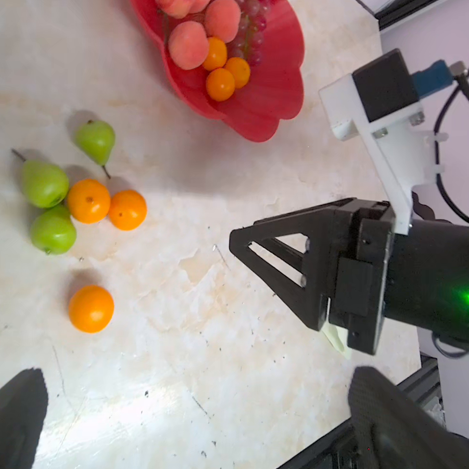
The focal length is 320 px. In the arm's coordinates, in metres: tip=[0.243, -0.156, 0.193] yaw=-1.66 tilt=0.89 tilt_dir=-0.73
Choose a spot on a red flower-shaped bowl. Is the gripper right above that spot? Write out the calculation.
Red flower-shaped bowl: at (278, 80)
Going straight down, the gripper lands at: (42, 324)
Gap right in the image ≈ 0.246 m
Gap up in the image ≈ 0.258 m
Image right, in the arm's axes = (cos(yaw), sin(yaw)) = (cos(-1.66), sin(-1.66)) = (-0.089, -0.996)
Image up, in the arm's axes = (-sin(yaw), cos(yaw)) = (0.996, -0.089)
Move = gap right · image right + gap up · image up = 0.246 · (-0.089, -0.996) + 0.258 · (0.996, -0.089) = (0.235, -0.268) m
New position = tip + move = (0.243, -0.156) + (0.235, -0.268) = (0.478, -0.424) m
Distance to move = √(0.235² + (-0.268)²) = 0.356 m
Lined up (within 0.02 m)? 0.356 ≥ 0.02, so no
